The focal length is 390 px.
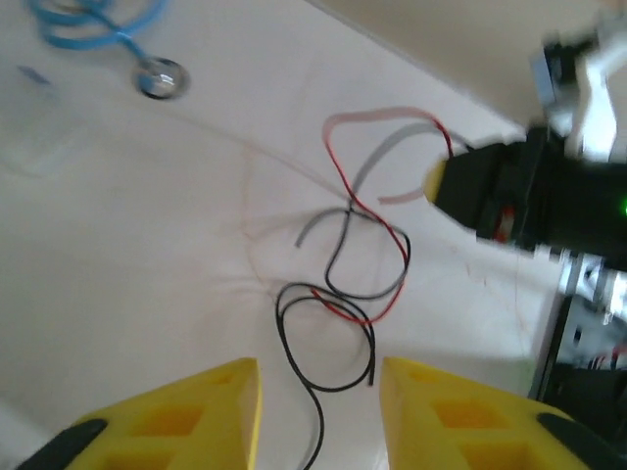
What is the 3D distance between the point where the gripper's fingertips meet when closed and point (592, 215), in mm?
176

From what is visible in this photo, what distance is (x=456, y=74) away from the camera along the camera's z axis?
0.487 metres

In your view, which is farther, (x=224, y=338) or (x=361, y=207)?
(x=361, y=207)

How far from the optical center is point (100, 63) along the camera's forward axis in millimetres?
354

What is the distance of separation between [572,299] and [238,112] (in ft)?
1.208

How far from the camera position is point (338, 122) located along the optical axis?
0.386 meters

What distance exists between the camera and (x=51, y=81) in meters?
0.338

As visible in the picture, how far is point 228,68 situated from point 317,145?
11.9cm

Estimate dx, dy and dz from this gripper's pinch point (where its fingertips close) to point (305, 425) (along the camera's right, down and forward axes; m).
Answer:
(-0.008, 0.110, 0.197)

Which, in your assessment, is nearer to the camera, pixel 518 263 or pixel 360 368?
pixel 360 368

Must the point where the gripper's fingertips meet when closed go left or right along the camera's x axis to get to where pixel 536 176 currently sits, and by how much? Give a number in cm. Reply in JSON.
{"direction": "right", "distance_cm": 11.4}

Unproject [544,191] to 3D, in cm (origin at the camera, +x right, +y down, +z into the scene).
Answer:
(12.3, -2.3, 20.5)

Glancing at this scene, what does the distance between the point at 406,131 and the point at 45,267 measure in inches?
13.59

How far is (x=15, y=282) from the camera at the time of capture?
0.926ft

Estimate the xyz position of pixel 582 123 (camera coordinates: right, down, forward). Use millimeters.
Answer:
(145, -60, 206)

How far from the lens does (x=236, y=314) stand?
1.006 ft

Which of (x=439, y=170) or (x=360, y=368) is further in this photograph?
(x=360, y=368)

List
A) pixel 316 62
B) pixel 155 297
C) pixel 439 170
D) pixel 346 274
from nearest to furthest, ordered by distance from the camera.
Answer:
pixel 439 170 → pixel 155 297 → pixel 346 274 → pixel 316 62

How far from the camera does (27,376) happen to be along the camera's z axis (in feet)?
0.869

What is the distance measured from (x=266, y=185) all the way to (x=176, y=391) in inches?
11.21

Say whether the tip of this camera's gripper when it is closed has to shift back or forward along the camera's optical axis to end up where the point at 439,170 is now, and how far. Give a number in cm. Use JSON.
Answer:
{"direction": "forward", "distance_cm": 17.0}

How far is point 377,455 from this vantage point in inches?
11.56

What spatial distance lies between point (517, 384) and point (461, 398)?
32.2 centimetres

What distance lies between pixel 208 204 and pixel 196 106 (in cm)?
10.0

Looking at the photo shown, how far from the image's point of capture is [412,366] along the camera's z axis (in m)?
0.085

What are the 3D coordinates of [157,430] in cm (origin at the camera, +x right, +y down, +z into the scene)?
(-2.7, 3.4, 6.7)

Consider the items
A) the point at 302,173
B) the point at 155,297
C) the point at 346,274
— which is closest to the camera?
the point at 155,297
